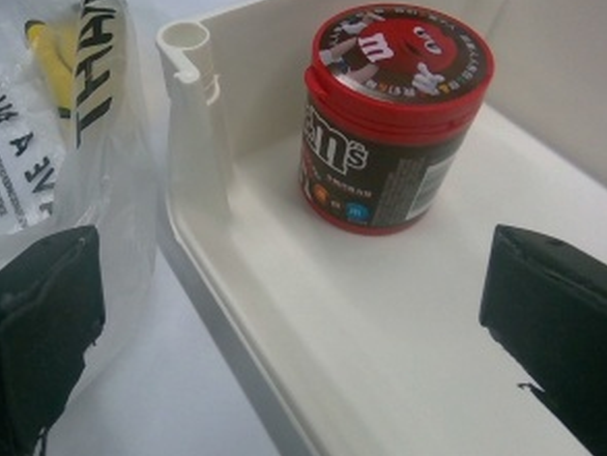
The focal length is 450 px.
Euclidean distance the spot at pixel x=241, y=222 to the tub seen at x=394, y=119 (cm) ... 8.5
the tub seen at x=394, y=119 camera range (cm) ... 15.2
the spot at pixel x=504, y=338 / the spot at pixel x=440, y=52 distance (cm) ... 10.8
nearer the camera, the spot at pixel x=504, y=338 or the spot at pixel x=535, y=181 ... spot at pixel x=504, y=338
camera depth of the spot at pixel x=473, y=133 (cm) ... 25.2
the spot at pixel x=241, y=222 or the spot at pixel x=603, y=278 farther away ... spot at pixel x=241, y=222
